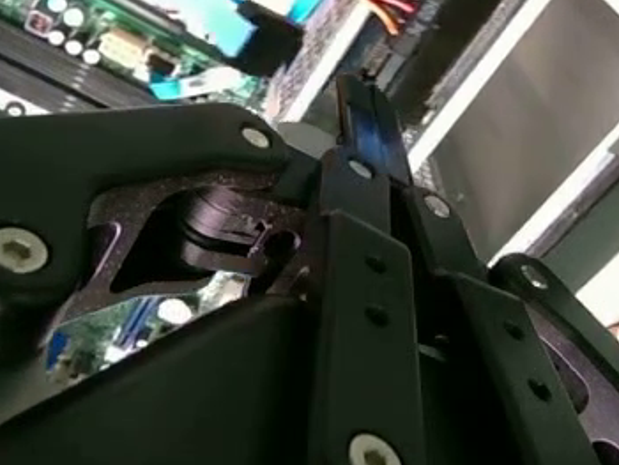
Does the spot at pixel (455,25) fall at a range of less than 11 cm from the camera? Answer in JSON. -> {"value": false}
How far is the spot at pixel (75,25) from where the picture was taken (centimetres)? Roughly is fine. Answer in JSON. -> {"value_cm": 33}
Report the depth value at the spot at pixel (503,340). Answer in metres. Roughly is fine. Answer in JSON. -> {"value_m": 0.09}
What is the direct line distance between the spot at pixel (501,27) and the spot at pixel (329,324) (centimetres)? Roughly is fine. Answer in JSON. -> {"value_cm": 14}
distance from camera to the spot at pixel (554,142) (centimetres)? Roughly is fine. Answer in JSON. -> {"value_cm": 26}
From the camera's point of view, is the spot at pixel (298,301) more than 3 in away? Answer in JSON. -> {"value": true}
